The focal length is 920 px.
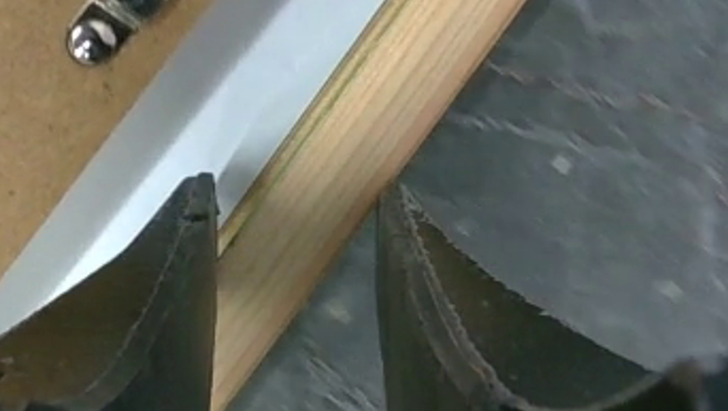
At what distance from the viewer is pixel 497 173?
6.58 inches

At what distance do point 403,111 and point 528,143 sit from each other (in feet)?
0.092

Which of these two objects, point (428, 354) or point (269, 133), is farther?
point (269, 133)

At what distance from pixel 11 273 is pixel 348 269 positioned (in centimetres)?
6.3

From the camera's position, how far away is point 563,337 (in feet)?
0.283

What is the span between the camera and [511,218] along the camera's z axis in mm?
169

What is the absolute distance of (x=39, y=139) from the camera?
166 millimetres

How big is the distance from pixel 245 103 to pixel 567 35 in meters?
0.059

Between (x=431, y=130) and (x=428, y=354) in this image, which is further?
(x=431, y=130)

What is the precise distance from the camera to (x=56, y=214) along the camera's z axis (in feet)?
0.552

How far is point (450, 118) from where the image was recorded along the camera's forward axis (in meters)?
0.165

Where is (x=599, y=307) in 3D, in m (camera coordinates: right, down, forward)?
(0.042, 0.018, 0.173)

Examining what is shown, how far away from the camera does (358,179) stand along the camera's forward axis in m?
0.153

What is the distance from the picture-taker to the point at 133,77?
16.4 cm

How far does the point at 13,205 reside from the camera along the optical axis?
0.168m

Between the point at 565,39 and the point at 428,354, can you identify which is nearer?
the point at 428,354

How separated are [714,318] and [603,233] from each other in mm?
26

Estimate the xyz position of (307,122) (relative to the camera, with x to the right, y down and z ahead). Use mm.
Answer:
(-10, -14, 154)

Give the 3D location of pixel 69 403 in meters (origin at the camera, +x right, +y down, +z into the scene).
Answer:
(-0.020, 0.013, 0.062)

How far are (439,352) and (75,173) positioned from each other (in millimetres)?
105

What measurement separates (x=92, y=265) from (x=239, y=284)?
0.033 meters
